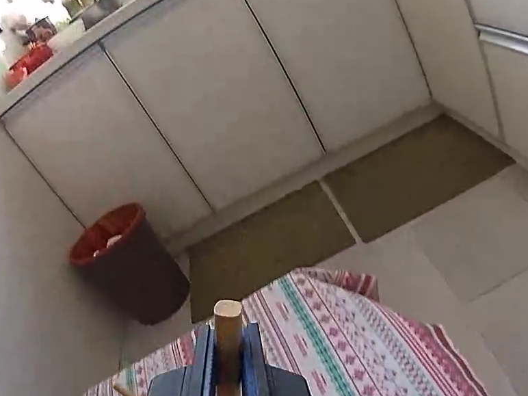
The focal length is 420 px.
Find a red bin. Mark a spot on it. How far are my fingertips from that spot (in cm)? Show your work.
Where the fingertips would meet: at (232, 352), depth ≈ 12.9 cm
Red bin: at (120, 254), depth ≈ 109.5 cm
Ahead = object depth - fingertip depth = 109.5 - 12.9 = 96.6 cm
Right of the fingertips ≈ -29.0 cm
Down from the fingertips ≈ 1.4 cm
Distance = sqrt(ahead^2 + right^2 + down^2) = sqrt(96.6^2 + (-29.0)^2 + 1.4^2) = 100.9 cm
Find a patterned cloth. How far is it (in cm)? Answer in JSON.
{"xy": [393, 375], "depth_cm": 45.8}
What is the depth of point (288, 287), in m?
0.66
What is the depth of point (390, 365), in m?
0.47
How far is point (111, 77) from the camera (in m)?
1.10
